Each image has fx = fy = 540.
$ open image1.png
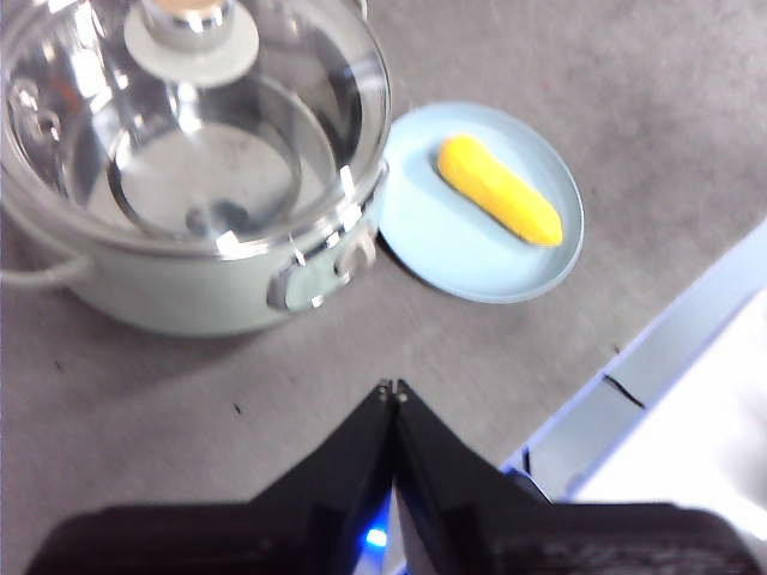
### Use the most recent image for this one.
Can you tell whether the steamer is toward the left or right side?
left

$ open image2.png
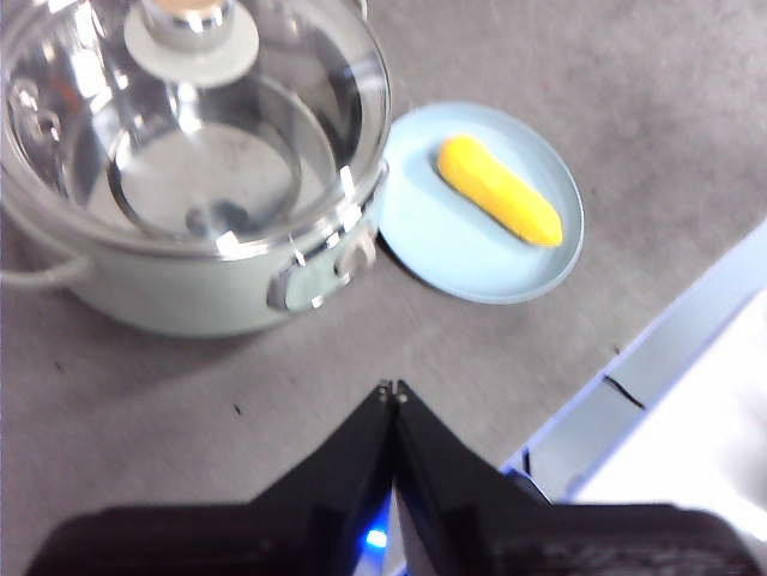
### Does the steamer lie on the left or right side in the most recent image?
left

